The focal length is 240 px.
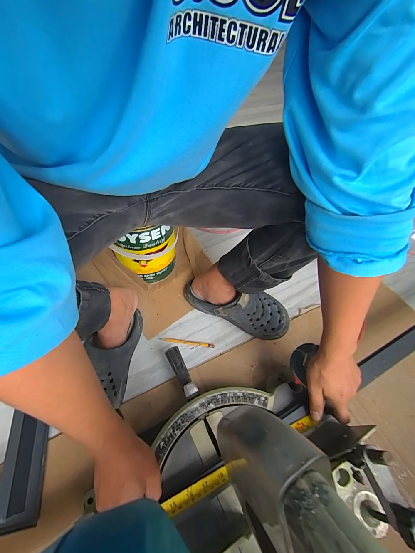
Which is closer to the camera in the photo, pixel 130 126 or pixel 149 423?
pixel 130 126

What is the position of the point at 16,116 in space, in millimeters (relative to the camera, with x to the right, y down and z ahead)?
(-137, -116, 172)

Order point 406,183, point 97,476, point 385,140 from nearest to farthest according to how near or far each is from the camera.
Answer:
point 385,140 < point 406,183 < point 97,476

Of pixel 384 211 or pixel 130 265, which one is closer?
pixel 384 211

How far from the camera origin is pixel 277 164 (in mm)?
317

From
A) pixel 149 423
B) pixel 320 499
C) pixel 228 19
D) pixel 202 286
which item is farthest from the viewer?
pixel 202 286

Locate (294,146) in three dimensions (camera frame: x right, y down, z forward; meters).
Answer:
(0.086, -0.128, 0.236)

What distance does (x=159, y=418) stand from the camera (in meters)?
0.477

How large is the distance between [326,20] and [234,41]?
7.3 centimetres

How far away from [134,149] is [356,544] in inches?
10.98

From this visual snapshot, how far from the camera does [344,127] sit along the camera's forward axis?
7.63 inches

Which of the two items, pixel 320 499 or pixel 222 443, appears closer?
pixel 320 499

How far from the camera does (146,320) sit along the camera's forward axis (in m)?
0.602

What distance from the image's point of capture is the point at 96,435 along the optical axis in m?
0.261

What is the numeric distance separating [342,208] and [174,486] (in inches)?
17.63

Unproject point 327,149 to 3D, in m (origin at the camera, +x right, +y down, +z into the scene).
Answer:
(0.105, -0.111, 0.209)

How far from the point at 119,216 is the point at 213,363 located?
381mm

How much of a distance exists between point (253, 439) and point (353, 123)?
237 mm

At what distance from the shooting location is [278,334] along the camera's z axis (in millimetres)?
564

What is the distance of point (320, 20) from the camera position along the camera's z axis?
17.8 centimetres

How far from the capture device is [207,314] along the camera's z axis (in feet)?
2.040

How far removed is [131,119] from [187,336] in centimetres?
48.5

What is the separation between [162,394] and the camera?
50.6cm
